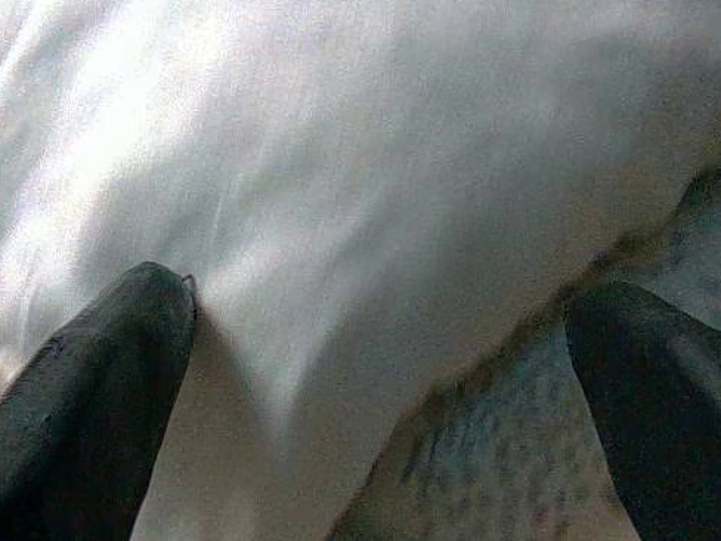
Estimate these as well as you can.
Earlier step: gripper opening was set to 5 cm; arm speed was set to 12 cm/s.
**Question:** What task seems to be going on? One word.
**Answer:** Bedmaking

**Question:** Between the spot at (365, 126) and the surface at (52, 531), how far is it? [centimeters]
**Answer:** 7 cm

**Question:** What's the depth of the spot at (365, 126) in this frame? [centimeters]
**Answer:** 9 cm

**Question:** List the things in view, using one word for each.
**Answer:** Fabric, gripper

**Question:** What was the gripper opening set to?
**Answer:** 5 cm

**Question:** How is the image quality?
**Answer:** Grainy and blurry

